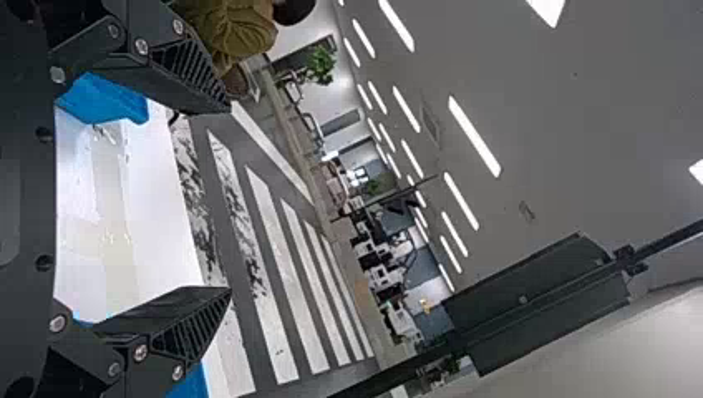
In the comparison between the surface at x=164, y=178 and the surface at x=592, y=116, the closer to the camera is the surface at x=164, y=178.
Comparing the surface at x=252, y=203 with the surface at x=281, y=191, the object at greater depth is the surface at x=281, y=191.
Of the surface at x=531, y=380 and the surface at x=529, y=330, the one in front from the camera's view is the surface at x=529, y=330.
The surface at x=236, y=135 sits 4.24 meters from the camera.
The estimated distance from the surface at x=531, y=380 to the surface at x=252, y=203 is 2.80 meters.
